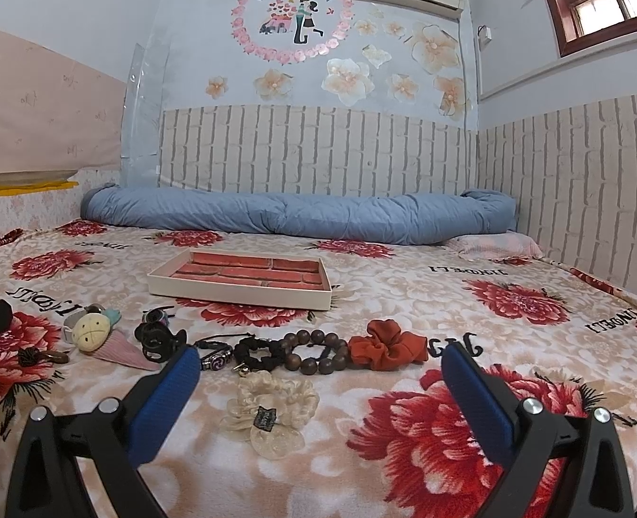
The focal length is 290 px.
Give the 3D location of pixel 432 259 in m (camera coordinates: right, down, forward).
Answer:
(0.379, 0.001, 0.917)

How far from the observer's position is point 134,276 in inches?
20.04

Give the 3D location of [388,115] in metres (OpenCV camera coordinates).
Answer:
(0.380, -0.774, 1.413)

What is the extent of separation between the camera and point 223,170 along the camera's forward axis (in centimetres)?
146.4

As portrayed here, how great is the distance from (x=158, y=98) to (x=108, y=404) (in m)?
1.819

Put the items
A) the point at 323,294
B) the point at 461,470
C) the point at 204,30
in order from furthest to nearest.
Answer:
1. the point at 204,30
2. the point at 323,294
3. the point at 461,470

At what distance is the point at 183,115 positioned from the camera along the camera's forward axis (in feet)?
4.512

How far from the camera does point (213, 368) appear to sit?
286 mm

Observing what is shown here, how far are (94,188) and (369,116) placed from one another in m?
1.500

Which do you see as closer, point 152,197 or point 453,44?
point 152,197

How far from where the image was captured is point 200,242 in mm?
905

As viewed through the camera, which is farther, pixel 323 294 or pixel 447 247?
pixel 447 247

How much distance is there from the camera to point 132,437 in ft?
0.182

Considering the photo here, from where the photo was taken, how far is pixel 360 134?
56.60 inches

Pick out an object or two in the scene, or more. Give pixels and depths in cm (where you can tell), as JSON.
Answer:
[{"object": "rust scrunchie", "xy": [387, 346], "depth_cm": 32.7}, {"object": "wooden bead bracelet", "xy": [316, 353]}, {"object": "cream scrunchie", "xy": [271, 410], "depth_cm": 21.1}]

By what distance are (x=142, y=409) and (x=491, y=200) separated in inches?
51.87

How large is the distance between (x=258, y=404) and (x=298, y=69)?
1608mm

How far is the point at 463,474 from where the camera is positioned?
15.1cm
